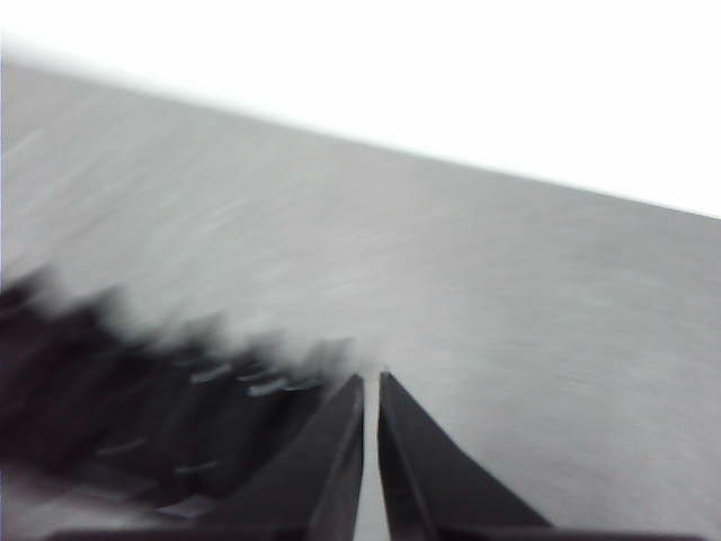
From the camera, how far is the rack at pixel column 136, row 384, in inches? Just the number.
15.2
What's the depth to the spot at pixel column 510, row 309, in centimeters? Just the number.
50.5
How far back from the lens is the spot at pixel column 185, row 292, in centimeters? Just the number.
46.8
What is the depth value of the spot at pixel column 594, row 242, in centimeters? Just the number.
59.9
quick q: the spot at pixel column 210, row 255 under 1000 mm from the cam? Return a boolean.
true
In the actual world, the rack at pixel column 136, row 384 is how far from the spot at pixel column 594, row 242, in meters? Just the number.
0.503
